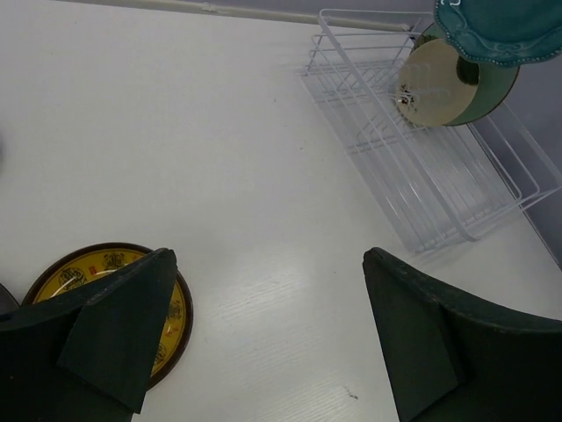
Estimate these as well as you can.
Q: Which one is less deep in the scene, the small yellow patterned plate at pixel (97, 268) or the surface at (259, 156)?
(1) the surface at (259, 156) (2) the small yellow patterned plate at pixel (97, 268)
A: 2
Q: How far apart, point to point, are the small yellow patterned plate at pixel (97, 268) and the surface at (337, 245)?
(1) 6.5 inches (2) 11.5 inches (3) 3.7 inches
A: 2
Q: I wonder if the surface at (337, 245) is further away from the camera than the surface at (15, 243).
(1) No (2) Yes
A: 2
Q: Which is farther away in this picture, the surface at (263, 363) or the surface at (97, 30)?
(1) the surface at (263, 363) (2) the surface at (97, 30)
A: 2
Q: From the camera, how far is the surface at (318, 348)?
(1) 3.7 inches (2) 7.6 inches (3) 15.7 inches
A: 3
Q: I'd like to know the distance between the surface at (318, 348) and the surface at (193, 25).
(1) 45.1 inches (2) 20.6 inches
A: 2
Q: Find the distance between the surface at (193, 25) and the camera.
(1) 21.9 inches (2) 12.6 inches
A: 1
